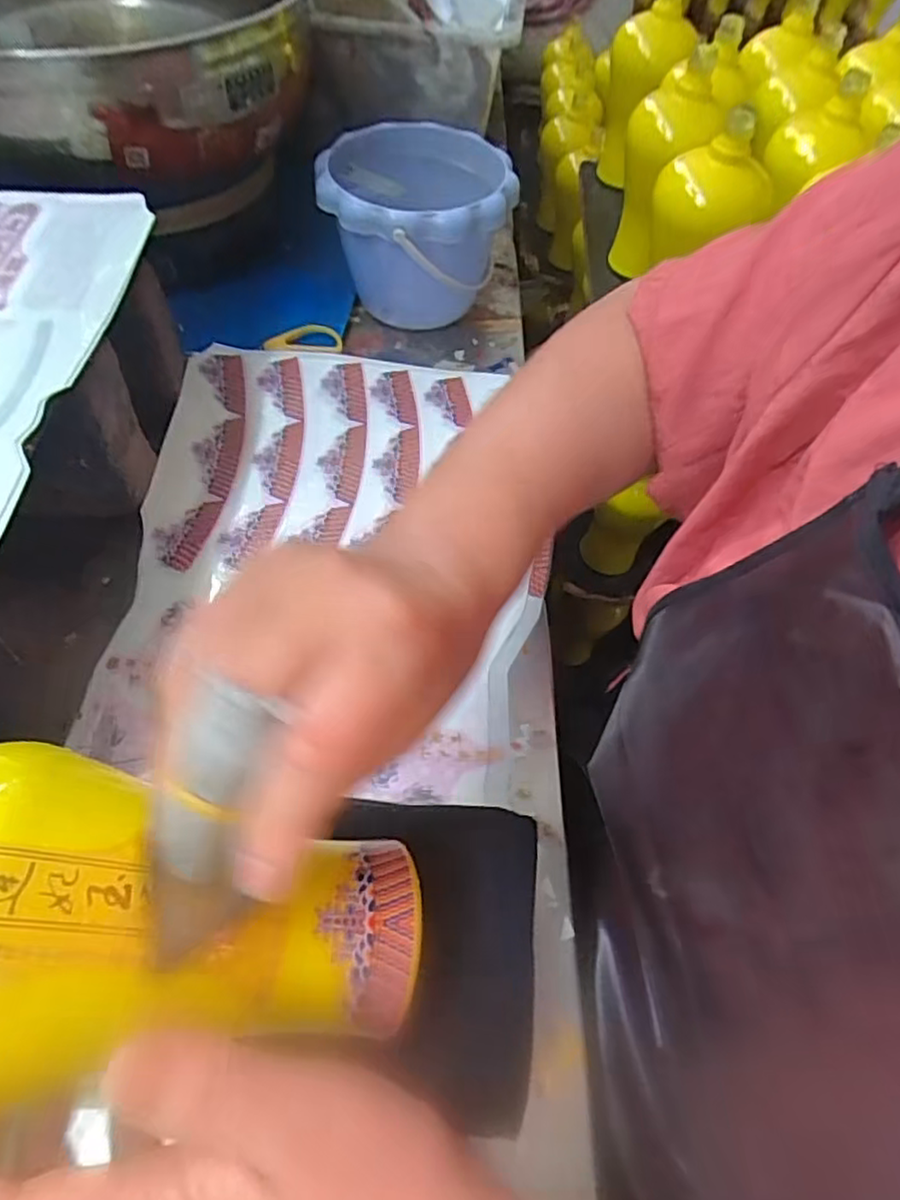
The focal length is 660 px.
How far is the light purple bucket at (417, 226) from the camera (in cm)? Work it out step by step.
Edges: (417, 122), (417, 330)
True size ≈ 17.7 cm
Apparent size = 330 - 122 = 208 px
Distance = focal length · true size / apparent size = 660 · 17.7 / 208 = 56.2 cm
